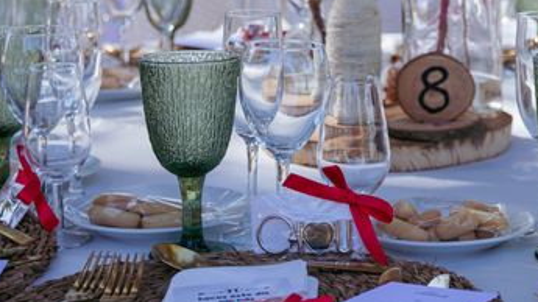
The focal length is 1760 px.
Work out how long the wooden tree stump slice at (x=437, y=142) is. I need it in metres. No need to be exact. Digits only. -> 0.2
Need depth of the glass vase at (x=456, y=14) from the camera. I need it in metres. No need to be exact. Digits only. -> 1.9
Give the depth of the wooden tree stump slice at (x=437, y=142) relative to the camera. I need it in metres. No need to be exact. Digits only. -> 1.7
Which object has the greater depth, the white plate at (x=212, y=214) or the gold fork at (x=70, y=298)? -> white plate
